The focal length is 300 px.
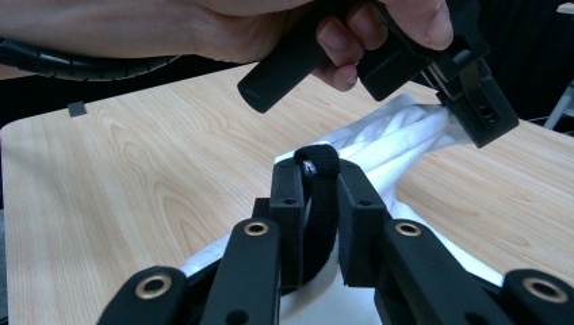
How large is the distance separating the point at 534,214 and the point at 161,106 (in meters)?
0.484

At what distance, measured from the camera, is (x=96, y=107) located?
449mm

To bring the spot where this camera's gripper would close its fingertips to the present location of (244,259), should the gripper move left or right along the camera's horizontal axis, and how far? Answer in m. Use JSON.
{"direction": "left", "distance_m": 0.017}

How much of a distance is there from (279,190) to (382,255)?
0.031m

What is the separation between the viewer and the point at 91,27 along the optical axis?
0.119m

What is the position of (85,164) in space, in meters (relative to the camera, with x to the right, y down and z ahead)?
(-0.229, 0.003, 0.334)

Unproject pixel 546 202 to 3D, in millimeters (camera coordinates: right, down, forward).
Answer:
(261, 41, 294)

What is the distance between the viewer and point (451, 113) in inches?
6.93

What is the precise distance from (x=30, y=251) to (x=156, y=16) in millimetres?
236

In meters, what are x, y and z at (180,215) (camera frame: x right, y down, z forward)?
(-0.098, 0.050, 0.273)

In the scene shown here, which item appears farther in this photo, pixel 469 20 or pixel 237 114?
pixel 237 114

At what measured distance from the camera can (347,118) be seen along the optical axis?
0.429 meters

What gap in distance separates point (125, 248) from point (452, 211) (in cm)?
29.8

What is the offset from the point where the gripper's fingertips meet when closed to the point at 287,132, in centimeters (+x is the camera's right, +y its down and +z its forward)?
(-0.7, -4.7, 28.4)

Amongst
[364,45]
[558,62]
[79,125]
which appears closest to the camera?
[364,45]

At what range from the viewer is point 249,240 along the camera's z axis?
0.066 meters

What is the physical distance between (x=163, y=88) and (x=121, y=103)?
0.245 ft

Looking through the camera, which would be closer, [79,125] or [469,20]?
[469,20]

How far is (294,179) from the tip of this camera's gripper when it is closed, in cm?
2.3

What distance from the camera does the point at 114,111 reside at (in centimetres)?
43.9

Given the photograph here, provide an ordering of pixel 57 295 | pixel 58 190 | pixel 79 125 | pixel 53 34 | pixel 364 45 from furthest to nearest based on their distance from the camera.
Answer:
1. pixel 79 125
2. pixel 58 190
3. pixel 57 295
4. pixel 364 45
5. pixel 53 34

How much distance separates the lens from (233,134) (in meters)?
0.388

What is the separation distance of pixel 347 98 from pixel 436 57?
0.362 metres

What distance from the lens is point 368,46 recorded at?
6.04 inches

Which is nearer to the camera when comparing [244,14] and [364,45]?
[244,14]

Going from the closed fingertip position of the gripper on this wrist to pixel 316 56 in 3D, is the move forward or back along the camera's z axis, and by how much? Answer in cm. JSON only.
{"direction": "forward", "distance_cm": 4.7}

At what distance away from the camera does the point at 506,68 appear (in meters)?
1.576
